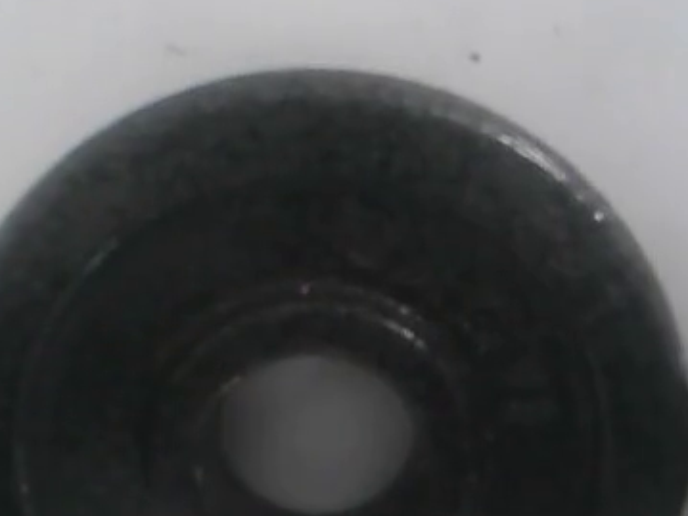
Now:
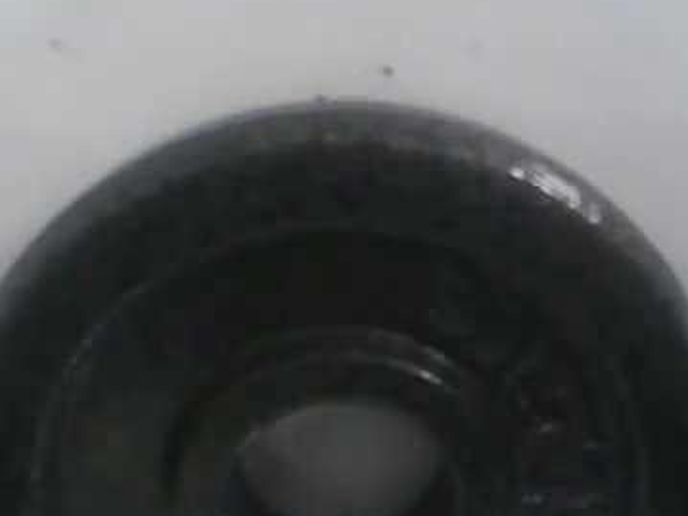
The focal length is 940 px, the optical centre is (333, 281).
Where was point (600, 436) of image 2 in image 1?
moved
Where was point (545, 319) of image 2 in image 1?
moved
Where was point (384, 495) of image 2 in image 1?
on the gripper
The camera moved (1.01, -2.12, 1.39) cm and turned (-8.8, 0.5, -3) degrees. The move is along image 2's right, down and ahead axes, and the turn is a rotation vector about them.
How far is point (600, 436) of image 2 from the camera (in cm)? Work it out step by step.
In image 1: it moved, so can't triangulate
Depth ~ 9.9 cm
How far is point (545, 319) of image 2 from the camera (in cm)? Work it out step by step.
In image 1: it moved, so can't triangulate
Depth ~ 9.5 cm
